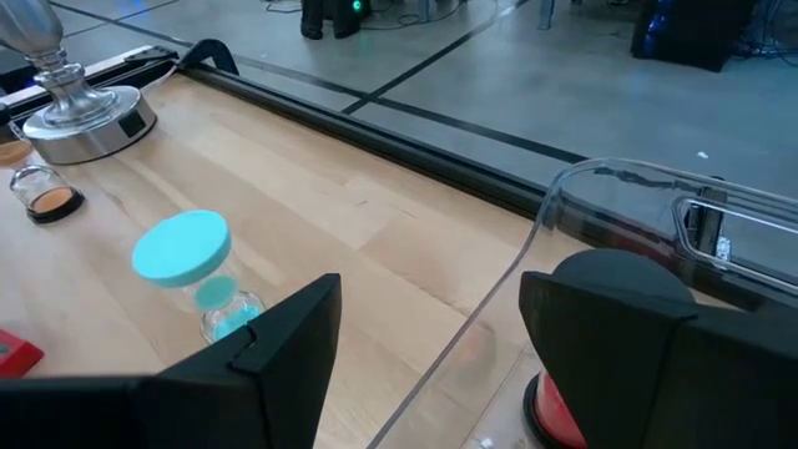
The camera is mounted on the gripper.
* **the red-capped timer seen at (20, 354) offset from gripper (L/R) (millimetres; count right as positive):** -252
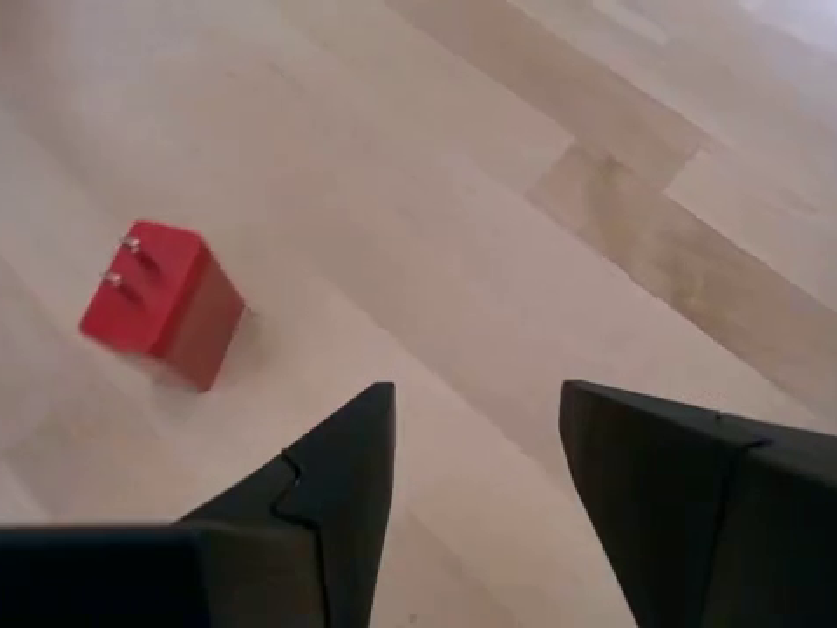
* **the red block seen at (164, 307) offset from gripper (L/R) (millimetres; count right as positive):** -101
